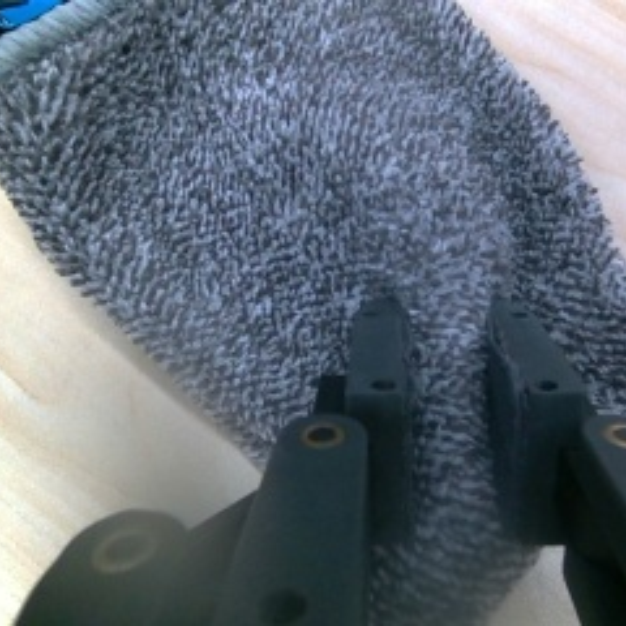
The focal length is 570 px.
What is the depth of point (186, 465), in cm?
12.1
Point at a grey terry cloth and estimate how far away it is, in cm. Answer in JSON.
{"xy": [269, 163], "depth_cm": 11.8}
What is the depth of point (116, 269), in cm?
10.5
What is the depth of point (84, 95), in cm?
10.9
